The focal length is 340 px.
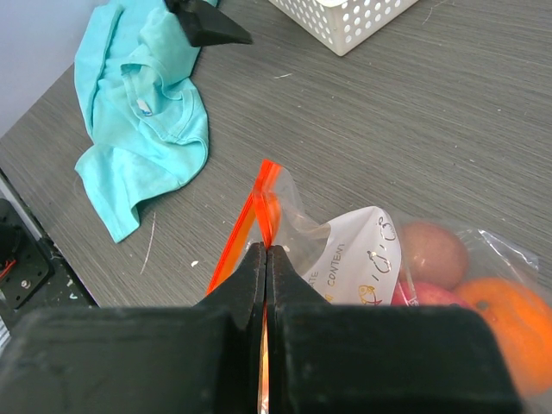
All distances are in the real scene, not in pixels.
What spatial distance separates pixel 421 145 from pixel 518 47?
0.504 ft

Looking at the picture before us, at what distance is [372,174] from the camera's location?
1.172 ft

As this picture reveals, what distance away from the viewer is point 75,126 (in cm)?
56.0

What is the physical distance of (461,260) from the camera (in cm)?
29.7

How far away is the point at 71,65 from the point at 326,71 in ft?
1.682

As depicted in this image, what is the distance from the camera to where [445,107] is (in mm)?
361

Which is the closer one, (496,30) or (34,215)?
(496,30)

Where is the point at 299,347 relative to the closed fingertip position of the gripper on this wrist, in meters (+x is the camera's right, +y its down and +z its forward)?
(0.005, -0.005, -0.117)

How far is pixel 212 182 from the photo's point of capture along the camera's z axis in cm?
42.1

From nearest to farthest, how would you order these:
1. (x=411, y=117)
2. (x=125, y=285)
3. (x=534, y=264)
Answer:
(x=534, y=264)
(x=411, y=117)
(x=125, y=285)

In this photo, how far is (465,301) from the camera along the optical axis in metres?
0.275

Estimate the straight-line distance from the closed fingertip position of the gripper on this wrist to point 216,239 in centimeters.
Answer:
24.5

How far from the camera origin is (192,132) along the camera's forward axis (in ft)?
1.469

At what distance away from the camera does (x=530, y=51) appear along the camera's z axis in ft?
1.165

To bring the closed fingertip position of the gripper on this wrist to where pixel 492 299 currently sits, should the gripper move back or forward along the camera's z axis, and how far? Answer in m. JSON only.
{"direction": "forward", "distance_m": 0.121}

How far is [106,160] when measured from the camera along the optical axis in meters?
0.481

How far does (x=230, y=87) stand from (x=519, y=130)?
1.144 feet

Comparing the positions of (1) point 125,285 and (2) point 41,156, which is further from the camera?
(2) point 41,156

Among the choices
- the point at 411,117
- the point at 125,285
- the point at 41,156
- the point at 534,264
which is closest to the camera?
the point at 534,264

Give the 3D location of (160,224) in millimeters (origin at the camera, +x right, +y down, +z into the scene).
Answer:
(-137, 17, 420)

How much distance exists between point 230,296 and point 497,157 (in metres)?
0.336

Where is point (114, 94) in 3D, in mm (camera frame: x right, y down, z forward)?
(-246, -182, 527)

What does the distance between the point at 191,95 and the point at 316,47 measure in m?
0.185

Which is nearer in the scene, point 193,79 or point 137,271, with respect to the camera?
point 137,271

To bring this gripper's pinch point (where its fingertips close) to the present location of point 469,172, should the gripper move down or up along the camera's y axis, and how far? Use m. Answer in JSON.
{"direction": "up", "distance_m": 0.055}

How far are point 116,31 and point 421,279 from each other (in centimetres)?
66.2

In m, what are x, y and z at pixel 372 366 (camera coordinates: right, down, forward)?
(0.009, 0.014, 0.031)
